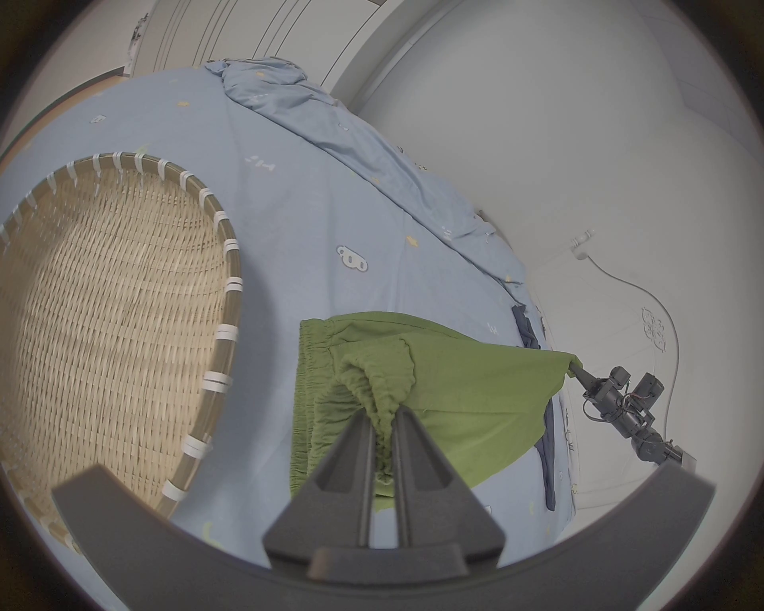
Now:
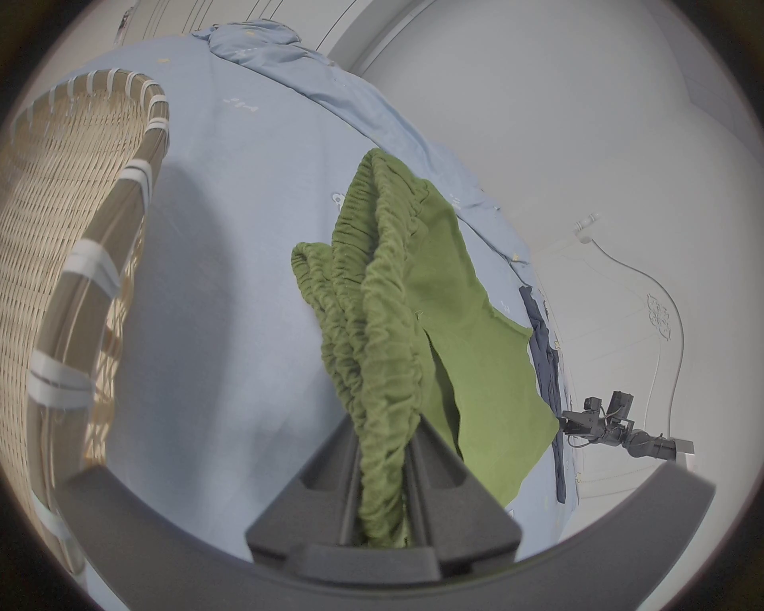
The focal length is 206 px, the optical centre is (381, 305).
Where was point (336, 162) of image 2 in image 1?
[340, 215]
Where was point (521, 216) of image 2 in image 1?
[520, 235]
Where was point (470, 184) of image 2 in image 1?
[463, 214]
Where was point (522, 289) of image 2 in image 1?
[514, 308]
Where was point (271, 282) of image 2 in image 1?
[297, 321]
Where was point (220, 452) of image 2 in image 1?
[266, 427]
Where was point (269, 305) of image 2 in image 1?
[296, 336]
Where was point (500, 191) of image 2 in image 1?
[499, 211]
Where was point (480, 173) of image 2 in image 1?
[479, 194]
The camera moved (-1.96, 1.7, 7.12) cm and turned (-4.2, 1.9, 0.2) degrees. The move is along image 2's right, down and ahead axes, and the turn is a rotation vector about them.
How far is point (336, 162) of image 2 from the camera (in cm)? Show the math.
In image 1: (340, 215)
Lens distortion: too large to triangulate
Depth by eye ≈ 23.3 cm
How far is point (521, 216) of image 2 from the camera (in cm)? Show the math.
In image 1: (520, 235)
Lens distortion: too large to triangulate
Depth by eye ≈ 131.4 cm
